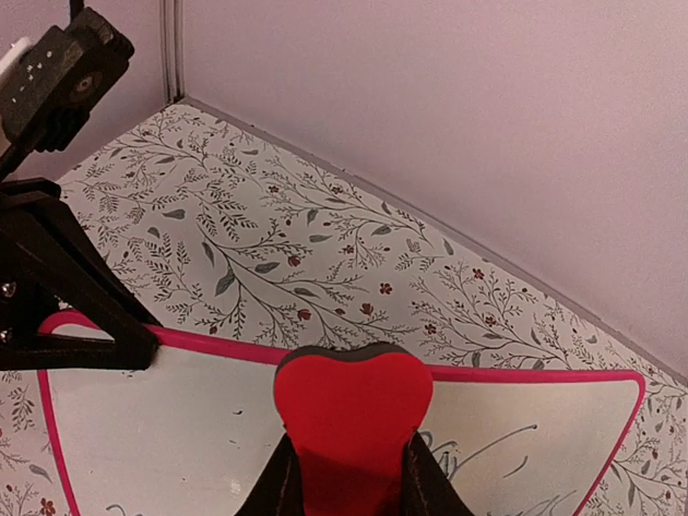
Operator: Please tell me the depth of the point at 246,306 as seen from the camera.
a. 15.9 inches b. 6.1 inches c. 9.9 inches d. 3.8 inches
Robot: a.
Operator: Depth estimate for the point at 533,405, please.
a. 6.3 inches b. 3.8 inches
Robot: a.
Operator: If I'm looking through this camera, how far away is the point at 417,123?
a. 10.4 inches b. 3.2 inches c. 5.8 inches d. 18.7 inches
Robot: d.
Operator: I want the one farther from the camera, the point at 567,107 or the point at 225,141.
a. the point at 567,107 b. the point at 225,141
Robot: b.
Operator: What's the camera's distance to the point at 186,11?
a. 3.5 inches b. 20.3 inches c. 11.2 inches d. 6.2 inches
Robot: b.
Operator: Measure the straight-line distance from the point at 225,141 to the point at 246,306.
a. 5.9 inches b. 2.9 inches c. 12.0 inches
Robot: c.
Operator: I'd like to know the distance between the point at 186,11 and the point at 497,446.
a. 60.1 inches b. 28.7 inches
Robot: b.
